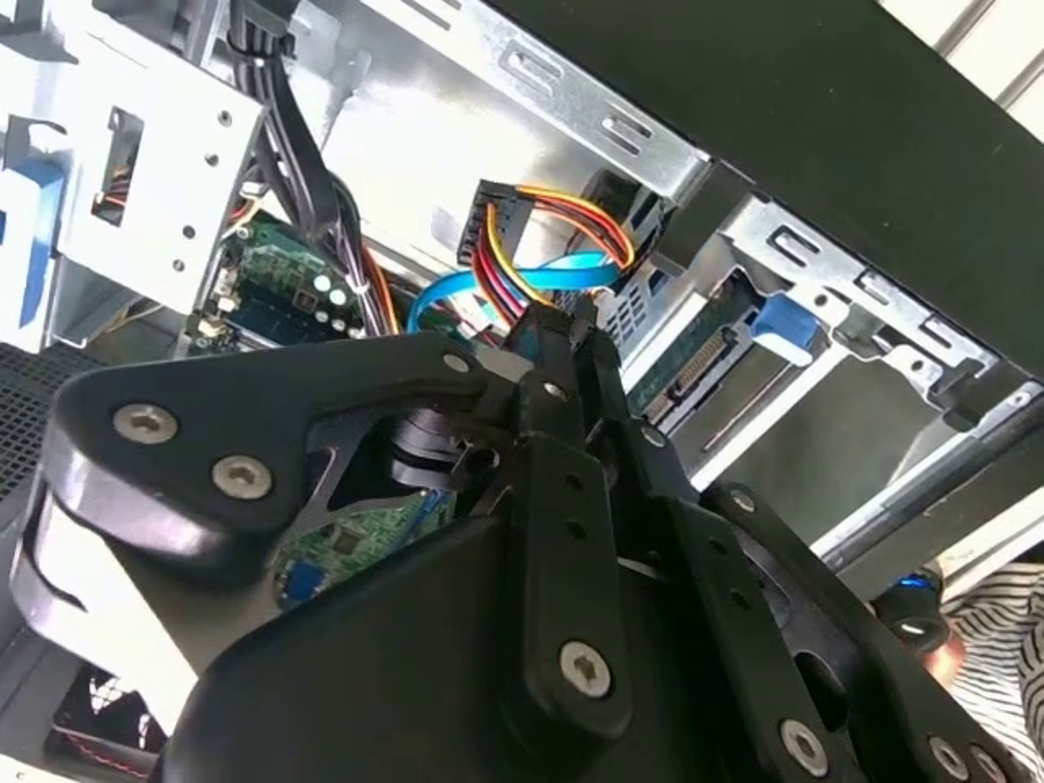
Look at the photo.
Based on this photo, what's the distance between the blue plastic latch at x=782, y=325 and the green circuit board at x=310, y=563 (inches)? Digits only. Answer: 14.8
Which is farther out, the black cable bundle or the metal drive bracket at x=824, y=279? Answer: black cable bundle
